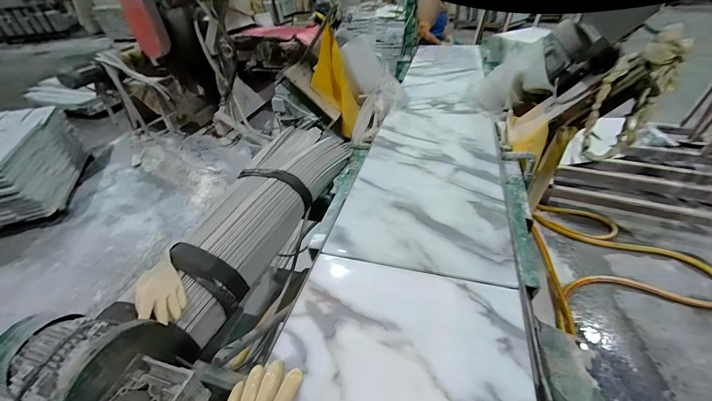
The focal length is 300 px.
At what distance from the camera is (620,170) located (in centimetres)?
193.2

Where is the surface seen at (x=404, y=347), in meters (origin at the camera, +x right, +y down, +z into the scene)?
(0.089, 0.269, 0.552)

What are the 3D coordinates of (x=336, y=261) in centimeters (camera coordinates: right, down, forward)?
(-4.6, 14.3, 71.0)

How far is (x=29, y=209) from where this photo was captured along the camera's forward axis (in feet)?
6.301

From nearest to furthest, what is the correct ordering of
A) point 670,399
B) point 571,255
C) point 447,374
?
point 447,374
point 670,399
point 571,255

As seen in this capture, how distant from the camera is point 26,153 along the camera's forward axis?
194.6 centimetres

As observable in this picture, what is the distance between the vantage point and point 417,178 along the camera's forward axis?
3.210ft

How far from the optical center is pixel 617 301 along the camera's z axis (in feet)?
4.637

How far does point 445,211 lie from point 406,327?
13.35 inches

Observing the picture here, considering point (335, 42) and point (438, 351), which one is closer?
point (438, 351)

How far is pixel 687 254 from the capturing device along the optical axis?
1.644 m

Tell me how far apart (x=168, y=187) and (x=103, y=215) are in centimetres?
41.6

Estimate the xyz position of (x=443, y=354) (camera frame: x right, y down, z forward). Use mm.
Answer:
(177, 311, 609)

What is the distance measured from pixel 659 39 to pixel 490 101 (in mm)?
526

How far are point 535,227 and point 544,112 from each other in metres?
0.863

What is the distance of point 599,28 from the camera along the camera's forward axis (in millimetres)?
1115

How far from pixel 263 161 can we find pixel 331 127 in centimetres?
39.5

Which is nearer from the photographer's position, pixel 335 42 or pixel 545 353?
pixel 545 353

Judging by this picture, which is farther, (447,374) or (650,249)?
(650,249)

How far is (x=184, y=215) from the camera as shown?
211.2cm

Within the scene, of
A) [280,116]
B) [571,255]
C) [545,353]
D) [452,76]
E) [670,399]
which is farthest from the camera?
[280,116]

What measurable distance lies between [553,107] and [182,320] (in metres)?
1.373

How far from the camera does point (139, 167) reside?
2409mm
